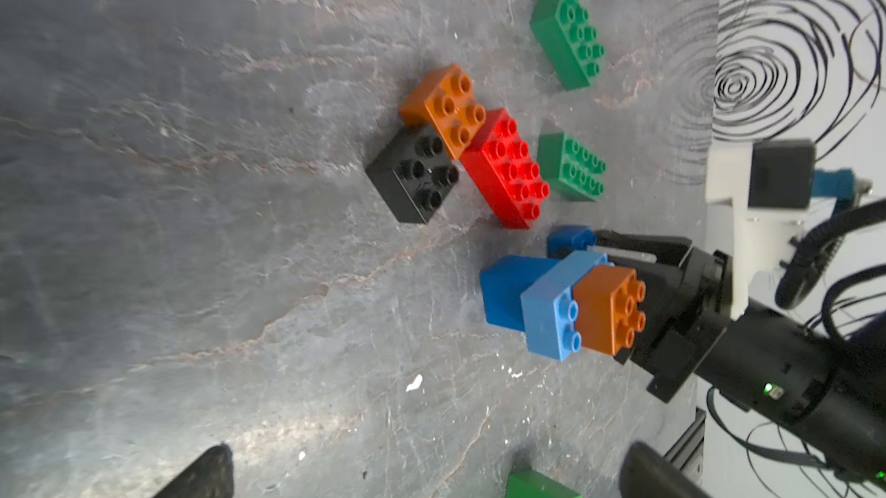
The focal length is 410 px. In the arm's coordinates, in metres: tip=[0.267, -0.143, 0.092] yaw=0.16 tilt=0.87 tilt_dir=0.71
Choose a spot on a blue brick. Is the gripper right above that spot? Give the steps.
Blue brick: at (546, 299)
Where the gripper would land: (265, 365)
Gap right in the picture ≈ 0.116 m
Gap up in the picture ≈ 0.014 m
Picture right, in the arm's axes = (cos(yaw), sin(yaw)) = (cos(0.16), sin(0.16)) = (0.987, 0.159)
Picture up, in the arm's axes = (-sin(yaw), cos(yaw)) = (-0.159, 0.987)
Move = gap right × picture right + gap up × picture up = 0.116 × (0.987, 0.159) + 0.014 × (-0.159, 0.987) = (0.112, 0.032) m
New position = tip + move = (0.267, -0.143) + (0.112, 0.032) = (0.379, -0.111) m
Length of the move = √(0.112² + 0.032²) = 0.116 m
Lined up (within 0.02 m)? 0.116 ≥ 0.02, so no
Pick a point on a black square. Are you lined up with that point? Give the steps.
Black square: at (413, 174)
Where the gripper would land: (265, 365)
Gap right in the picture ≈ 0.059 m
Gap up in the picture ≈ 0.070 m
Picture right, in the arm's axes = (cos(yaw), sin(yaw)) = (cos(0.16), sin(0.16)) = (0.987, 0.159)
Picture up, in the arm's axes = (-sin(yaw), cos(yaw)) = (-0.159, 0.987)
Move = gap right × picture right + gap up × picture up = 0.059 × (0.987, 0.159) + 0.070 × (-0.159, 0.987) = (0.047, 0.078) m
New position = tip + move = (0.267, -0.143) + (0.047, 0.078) = (0.314, -0.065) m
Length of the move = √(0.047² + 0.078²) = 0.091 m
Lined up (within 0.02 m)? 0.091 ≥ 0.02, so no
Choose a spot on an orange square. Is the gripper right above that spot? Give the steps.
Orange square: at (611, 292)
Where the gripper would land: (265, 365)
Gap right in the picture ≈ 0.134 m
Gap up in the picture ≈ 0.018 m
Picture right, in the arm's axes = (cos(yaw), sin(yaw)) = (cos(0.16), sin(0.16)) = (0.987, 0.159)
Picture up, in the arm's axes = (-sin(yaw), cos(yaw)) = (-0.159, 0.987)
Move = gap right × picture right + gap up × picture up = 0.134 × (0.987, 0.159) + 0.018 × (-0.159, 0.987) = (0.129, 0.039) m
New position = tip + move = (0.267, -0.143) + (0.129, 0.039) = (0.396, -0.104) m
Length of the move = √(0.129² + 0.039²) = 0.135 m
Lined up (within 0.02 m)? 0.135 ≥ 0.02, so no
